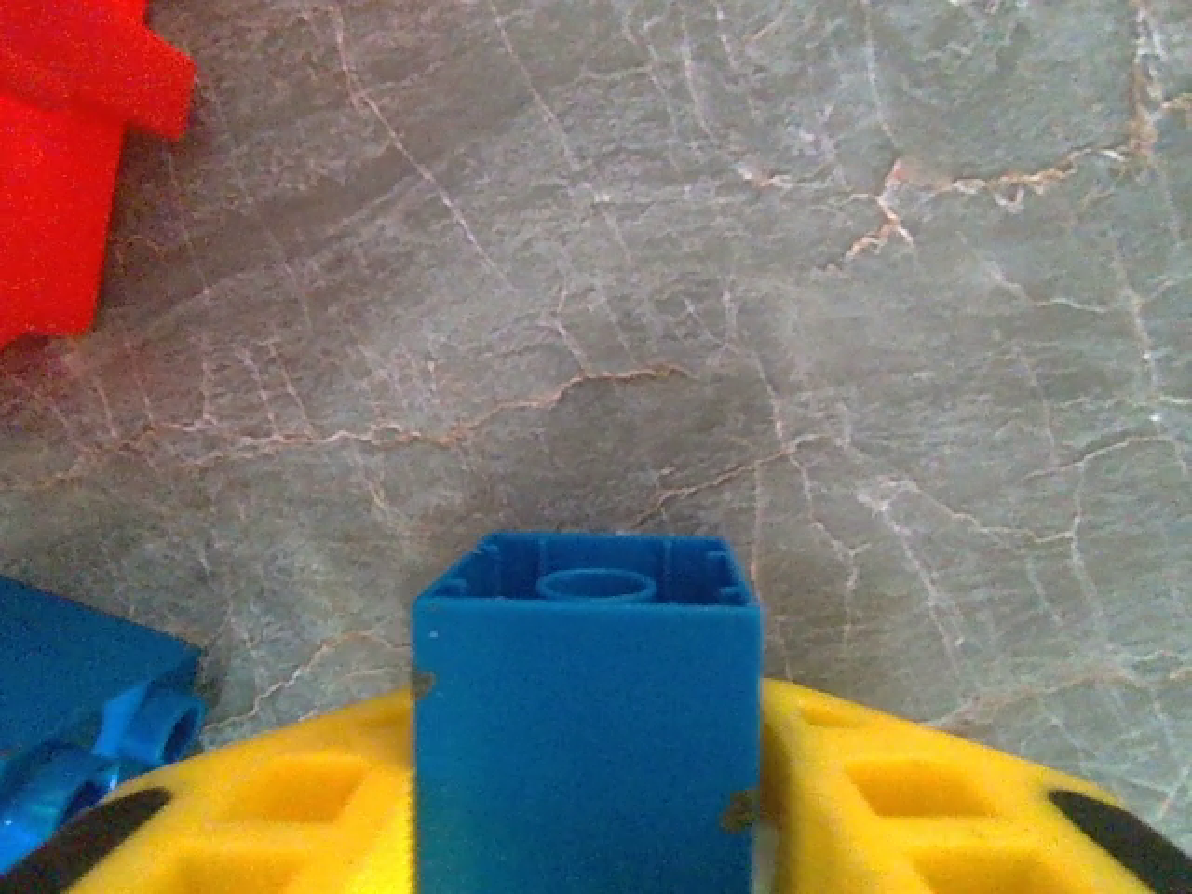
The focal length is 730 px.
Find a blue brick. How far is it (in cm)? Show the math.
Position in the image: (585, 717)
Edge pixels: (416, 713), (758, 713)
Apparent size = 758 - 416 = 342 px
Real size ≈ 3.1 cm
Distance from the camera = focal length × real size / apparent size = 730 × 3.1 / 342 = 6.6 cm
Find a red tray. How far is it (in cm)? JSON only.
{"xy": [66, 168], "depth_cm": 8.6}
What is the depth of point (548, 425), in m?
0.095
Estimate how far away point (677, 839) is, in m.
0.067
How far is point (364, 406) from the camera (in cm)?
9.7
